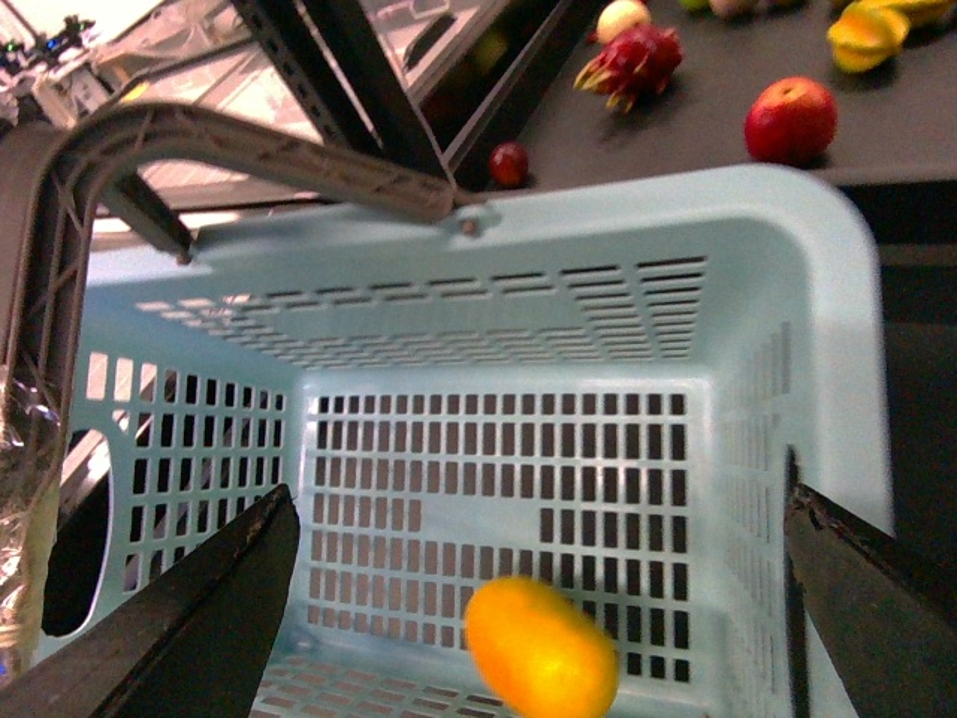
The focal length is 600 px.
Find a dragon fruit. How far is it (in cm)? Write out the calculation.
Position in the image: (636, 63)
Edges: (607, 95), (671, 28)
Size in pixels = √((671 − 607)² + (95 − 28)²) = 93 px
Physical size ≈ 14.0 cm
Depth = focal length × physical size ÷ size in pixels = 600 × 14.0 ÷ 93 = 90.3 cm
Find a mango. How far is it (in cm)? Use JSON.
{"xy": [542, 651], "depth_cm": 33.0}
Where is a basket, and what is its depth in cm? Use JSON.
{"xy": [793, 241], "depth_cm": 18.2}
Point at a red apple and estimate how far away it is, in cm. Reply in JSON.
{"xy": [791, 118], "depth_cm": 64.1}
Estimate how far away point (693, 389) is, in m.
0.370
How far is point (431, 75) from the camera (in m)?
0.914
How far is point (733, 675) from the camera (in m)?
0.313
